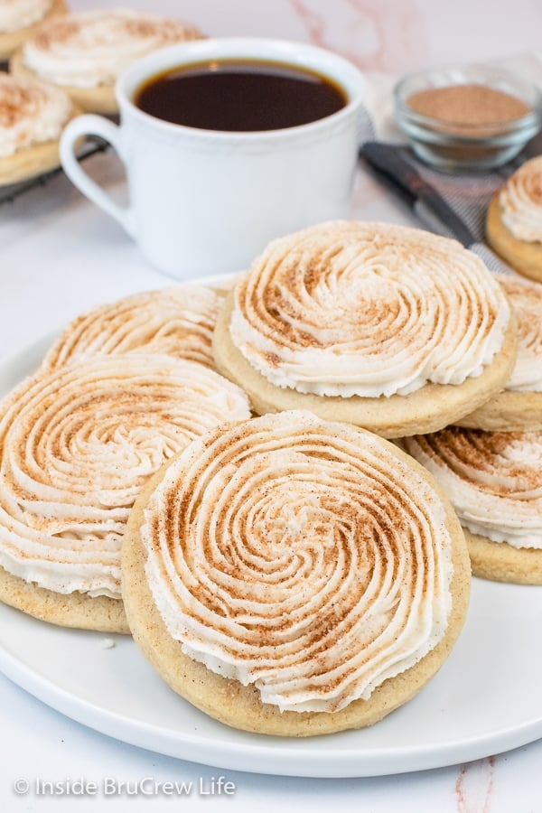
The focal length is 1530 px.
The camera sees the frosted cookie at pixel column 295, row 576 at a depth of 41 cm.
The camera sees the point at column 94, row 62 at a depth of 69 cm.
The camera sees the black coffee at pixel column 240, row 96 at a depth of 60 cm.
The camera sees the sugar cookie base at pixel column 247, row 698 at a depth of 40 cm.
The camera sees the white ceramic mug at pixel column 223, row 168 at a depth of 56 cm.
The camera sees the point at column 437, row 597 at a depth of 41 cm.
